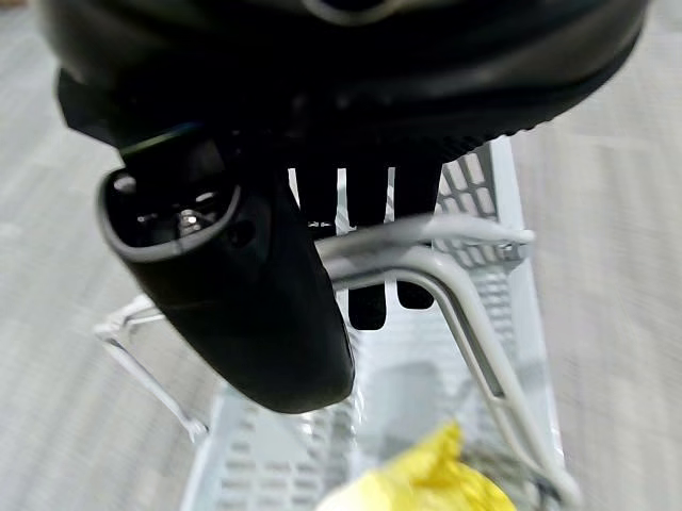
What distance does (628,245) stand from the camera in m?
0.639

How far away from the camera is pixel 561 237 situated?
0.674 meters

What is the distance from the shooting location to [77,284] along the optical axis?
0.885 m

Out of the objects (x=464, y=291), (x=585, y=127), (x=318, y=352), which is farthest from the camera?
(x=585, y=127)

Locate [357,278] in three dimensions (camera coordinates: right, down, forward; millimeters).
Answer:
(5, 4, 95)

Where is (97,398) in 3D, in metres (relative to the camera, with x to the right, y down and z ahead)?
(-0.532, 0.292, 0.705)

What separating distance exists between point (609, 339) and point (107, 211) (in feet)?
2.422

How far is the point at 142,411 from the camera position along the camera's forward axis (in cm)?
67.0

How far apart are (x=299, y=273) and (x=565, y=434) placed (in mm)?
639

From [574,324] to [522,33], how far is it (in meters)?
0.691

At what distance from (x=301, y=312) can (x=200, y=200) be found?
29mm

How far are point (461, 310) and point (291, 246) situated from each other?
0.219 feet

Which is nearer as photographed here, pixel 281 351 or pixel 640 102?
pixel 281 351

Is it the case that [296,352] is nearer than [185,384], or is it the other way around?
[296,352]

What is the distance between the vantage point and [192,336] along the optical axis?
2.54 inches

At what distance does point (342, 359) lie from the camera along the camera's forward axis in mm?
82

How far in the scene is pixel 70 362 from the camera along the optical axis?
0.765 m

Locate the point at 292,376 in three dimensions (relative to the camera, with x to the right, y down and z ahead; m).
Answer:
(-0.011, 0.026, 0.075)

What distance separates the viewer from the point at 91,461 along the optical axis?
64.1 cm

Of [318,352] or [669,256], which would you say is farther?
[669,256]

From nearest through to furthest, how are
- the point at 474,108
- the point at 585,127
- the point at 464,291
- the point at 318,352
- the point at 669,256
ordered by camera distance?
1. the point at 474,108
2. the point at 318,352
3. the point at 464,291
4. the point at 669,256
5. the point at 585,127

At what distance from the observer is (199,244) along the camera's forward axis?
0.174ft

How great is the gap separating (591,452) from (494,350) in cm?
54.9
